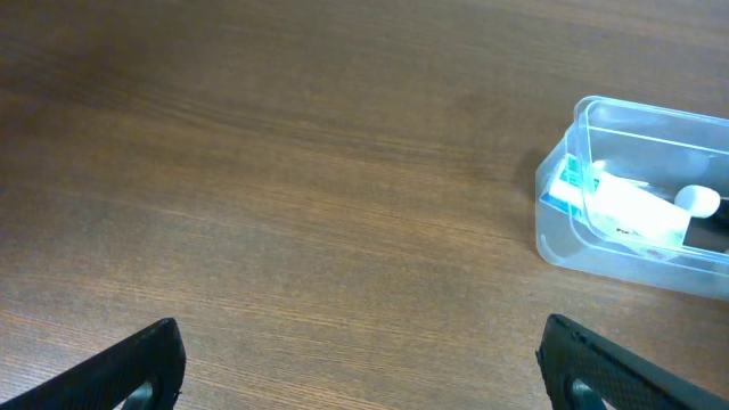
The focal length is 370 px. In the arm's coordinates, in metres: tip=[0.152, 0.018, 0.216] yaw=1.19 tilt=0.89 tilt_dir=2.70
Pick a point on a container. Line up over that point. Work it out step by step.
Container: at (652, 146)
Going straight down, the gripper lands at: (342, 363)
Error right in the image: about 0.284 m
Error up in the image: about 0.189 m
Image right, in the arm's axes = (cos(yaw), sin(yaw)) = (cos(1.19), sin(1.19)) = (0.372, 0.928)
Image up, in the arm's axes = (-sin(yaw), cos(yaw)) = (-0.928, 0.372)
Move = error right * image right + error up * image up = 0.284 * (0.372, 0.928) + 0.189 * (-0.928, 0.372) = (-0.070, 0.334) m
New position = tip + move = (0.152, 0.018) + (-0.070, 0.334) = (0.082, 0.352) m
Distance to move = sqrt((-0.070)^2 + 0.334^2) = 0.341 m
Already lined up (within 0.02 m)? 0.341 >= 0.02, so no
